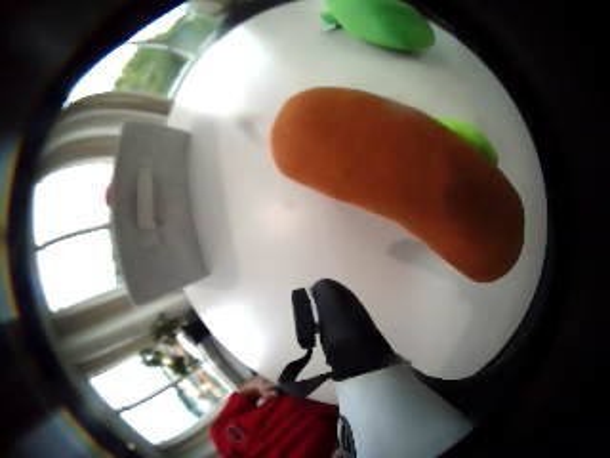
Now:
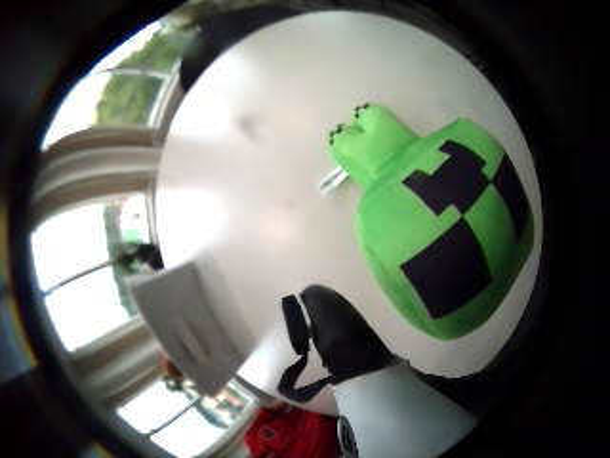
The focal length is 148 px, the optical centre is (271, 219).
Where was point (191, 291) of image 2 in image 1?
[178, 145]
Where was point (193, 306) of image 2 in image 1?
[173, 160]
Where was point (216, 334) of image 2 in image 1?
[187, 213]
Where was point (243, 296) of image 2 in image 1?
[237, 120]
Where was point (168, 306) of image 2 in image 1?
[146, 141]
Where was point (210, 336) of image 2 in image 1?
[178, 210]
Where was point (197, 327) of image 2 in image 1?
[166, 185]
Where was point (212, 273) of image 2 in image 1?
[208, 121]
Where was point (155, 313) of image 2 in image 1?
[129, 139]
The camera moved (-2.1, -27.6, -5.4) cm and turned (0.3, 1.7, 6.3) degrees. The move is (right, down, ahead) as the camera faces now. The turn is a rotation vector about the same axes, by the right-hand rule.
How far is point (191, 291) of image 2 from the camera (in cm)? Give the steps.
Match in image 1: (178, 145)
Lens distortion: too large to triangulate
Depth ≈ 28.0 cm
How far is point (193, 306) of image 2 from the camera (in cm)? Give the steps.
Match in image 1: (173, 160)
Lens distortion: too large to triangulate
Depth ≈ 27.1 cm
